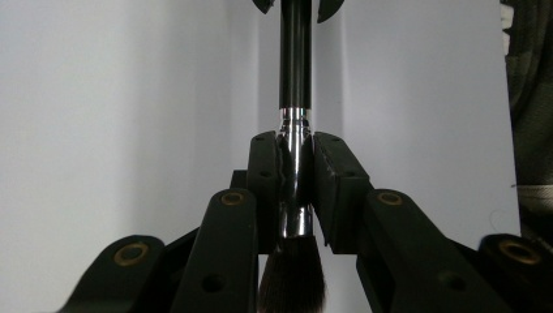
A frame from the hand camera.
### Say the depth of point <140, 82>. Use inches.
Somewhere near 5.7 in.

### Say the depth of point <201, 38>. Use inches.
Somewhere near 5.7 in.

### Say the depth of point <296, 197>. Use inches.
Somewhere near 3.6 in.

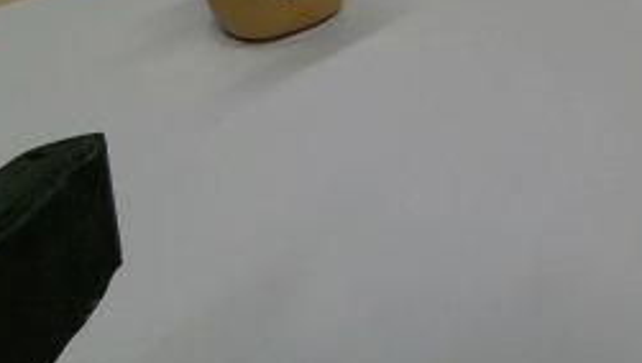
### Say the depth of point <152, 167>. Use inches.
Somewhere near 9.9 in.

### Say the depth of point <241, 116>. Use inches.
Somewhere near 10.8 in.

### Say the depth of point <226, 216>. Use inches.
Somewhere near 8.9 in.

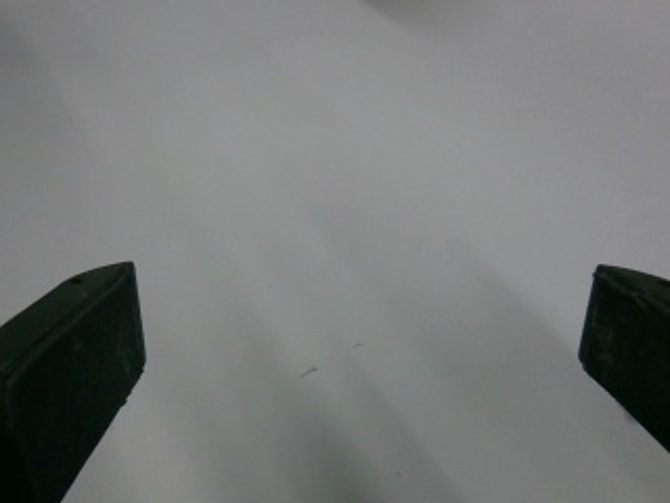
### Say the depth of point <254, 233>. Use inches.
Somewhere near 7.1 in.

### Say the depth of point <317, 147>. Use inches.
Somewhere near 8.1 in.

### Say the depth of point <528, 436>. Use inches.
Somewhere near 5.6 in.

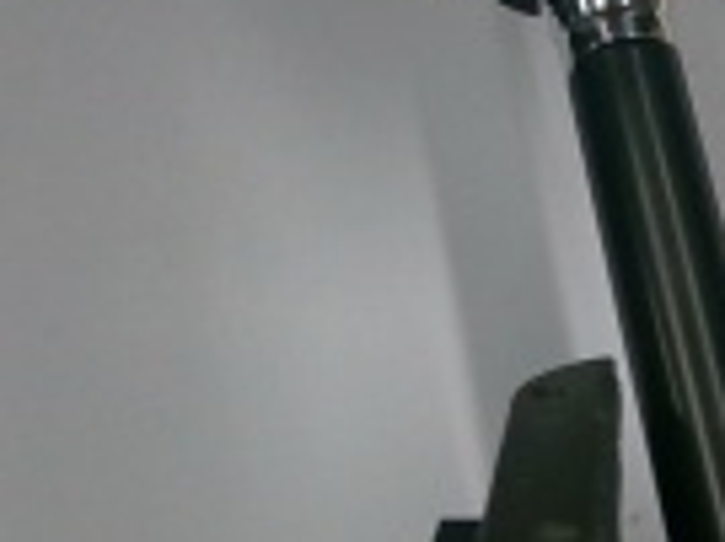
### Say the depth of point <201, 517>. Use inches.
Somewhere near 5.8 in.

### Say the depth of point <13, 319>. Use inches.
Somewhere near 6.4 in.

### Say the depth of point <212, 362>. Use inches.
Somewhere near 6.1 in.

